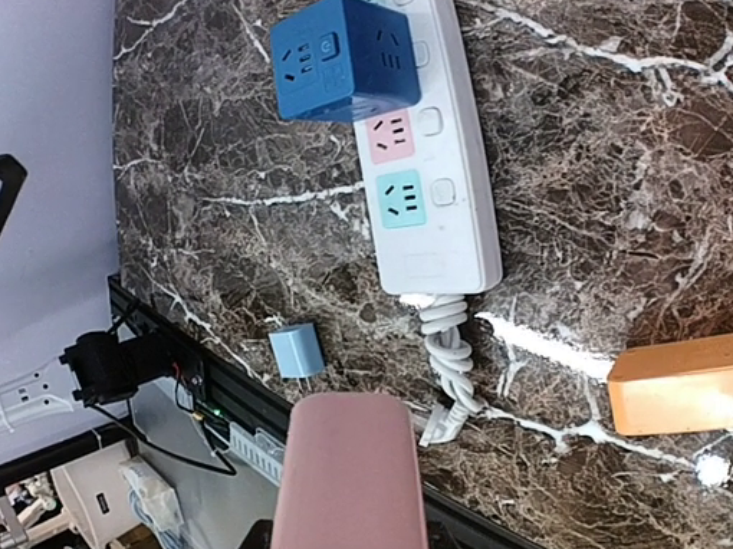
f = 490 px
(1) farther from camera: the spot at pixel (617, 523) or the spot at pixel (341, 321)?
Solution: The spot at pixel (341, 321).
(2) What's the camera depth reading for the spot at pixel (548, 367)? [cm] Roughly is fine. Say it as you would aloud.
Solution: Twenty-nine centimetres.
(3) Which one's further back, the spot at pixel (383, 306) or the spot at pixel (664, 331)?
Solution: The spot at pixel (383, 306).
